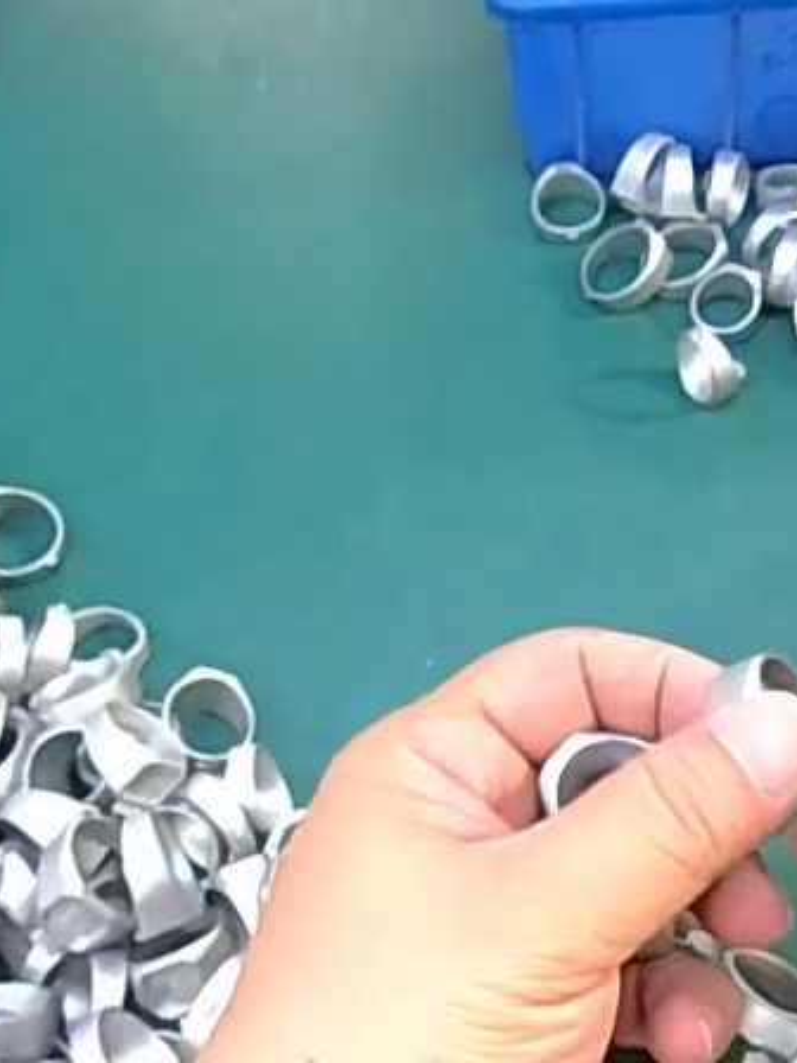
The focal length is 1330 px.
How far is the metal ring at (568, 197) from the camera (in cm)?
42.4
